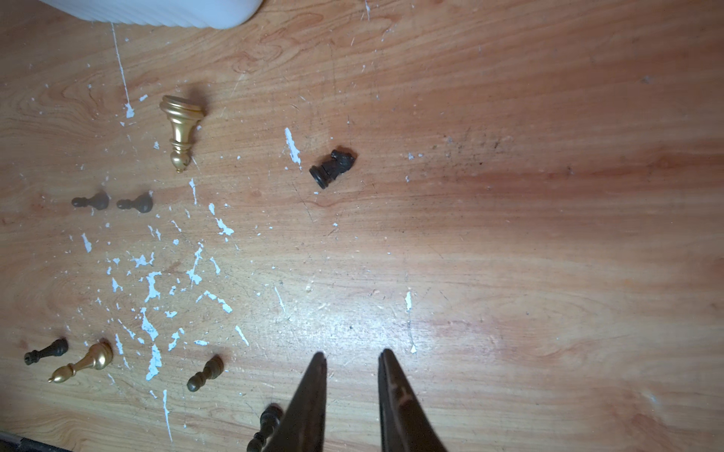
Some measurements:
Query: dist the spot at pixel (271,370) to the black pawn near (266,425)?
Result: The direct distance between the spot at pixel (271,370) and the black pawn near (266,425) works out to 3.8cm.
Query: Can you tell how far the black pawn near (266,425) is from the camera?
Result: The depth of the black pawn near (266,425) is 20.8cm.
Query: Which one's nearer, the black knight near (333,168) or the spot at pixel (134,150)?
Result: Between the black knight near (333,168) and the spot at pixel (134,150), the one that comes first in depth is the black knight near (333,168).
Query: The spot at pixel (487,51) and the spot at pixel (62,131): which is further from the camera?
Result: Checking the spot at pixel (487,51) against the spot at pixel (62,131), the farther from the camera turns out to be the spot at pixel (62,131).
Query: How far away does the spot at pixel (271,370) sit from the point where this was shot?
Result: The spot at pixel (271,370) has a depth from the camera of 21.9cm.
Query: For my depth test, please say which of the spot at pixel (91,31) and the spot at pixel (329,25) is the farther object.
Result: Of the two, the spot at pixel (91,31) and the spot at pixel (329,25), the farther is the spot at pixel (91,31).
Query: Find the distance between the spot at pixel (183,399) and the camera.
Result: Along the camera's viewing axis, the spot at pixel (183,399) is 24.7cm out.
